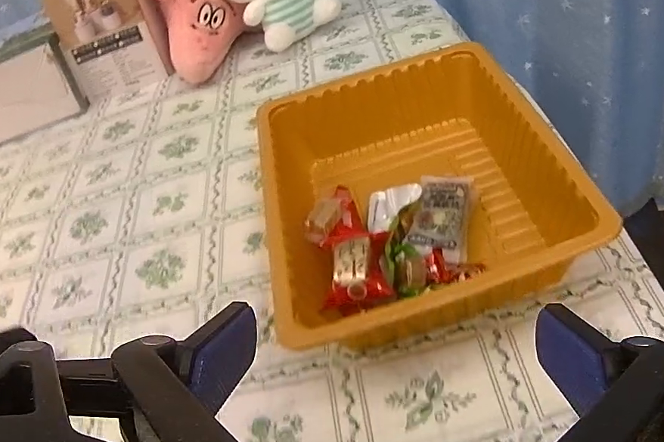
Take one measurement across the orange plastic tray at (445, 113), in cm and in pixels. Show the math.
Real size ≈ 21.7 cm
Opposite edges: (267, 240), (568, 149)
Size in the image = √((568 - 267)² + (240 - 149)²) = 314 px
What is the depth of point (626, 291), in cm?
36.2
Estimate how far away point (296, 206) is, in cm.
43.9
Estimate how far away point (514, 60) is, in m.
1.064
